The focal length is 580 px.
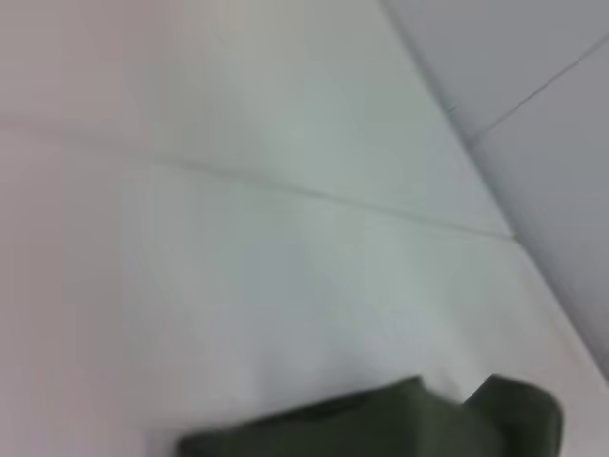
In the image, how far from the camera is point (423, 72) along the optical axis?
935mm

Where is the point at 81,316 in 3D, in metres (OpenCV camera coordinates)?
(-0.103, 0.040, 0.279)

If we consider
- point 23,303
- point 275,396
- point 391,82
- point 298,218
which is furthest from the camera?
point 391,82

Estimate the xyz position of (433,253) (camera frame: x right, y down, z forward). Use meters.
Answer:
(0.140, 0.022, 0.600)

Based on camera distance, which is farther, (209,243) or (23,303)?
(209,243)

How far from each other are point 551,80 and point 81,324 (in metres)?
0.821

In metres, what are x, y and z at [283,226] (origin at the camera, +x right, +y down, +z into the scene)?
(-0.011, -0.005, 0.437)

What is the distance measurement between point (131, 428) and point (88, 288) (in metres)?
0.073

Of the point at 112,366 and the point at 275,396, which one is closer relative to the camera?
the point at 112,366

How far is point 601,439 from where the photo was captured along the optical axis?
63.3cm

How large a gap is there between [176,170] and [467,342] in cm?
31.9

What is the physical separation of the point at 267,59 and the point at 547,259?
1.747 ft

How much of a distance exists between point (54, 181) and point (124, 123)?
0.079 metres

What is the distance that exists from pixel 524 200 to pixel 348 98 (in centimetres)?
38.1

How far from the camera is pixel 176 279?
0.334 m

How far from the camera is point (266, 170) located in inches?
18.21

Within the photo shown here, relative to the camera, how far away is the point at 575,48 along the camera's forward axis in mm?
861

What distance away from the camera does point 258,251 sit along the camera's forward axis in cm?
39.9

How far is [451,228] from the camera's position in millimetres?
672

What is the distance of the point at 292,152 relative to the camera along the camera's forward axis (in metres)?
0.507

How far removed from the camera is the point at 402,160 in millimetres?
680

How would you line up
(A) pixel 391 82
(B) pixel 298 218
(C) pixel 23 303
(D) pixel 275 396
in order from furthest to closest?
(A) pixel 391 82 → (B) pixel 298 218 → (D) pixel 275 396 → (C) pixel 23 303

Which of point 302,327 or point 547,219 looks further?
point 547,219
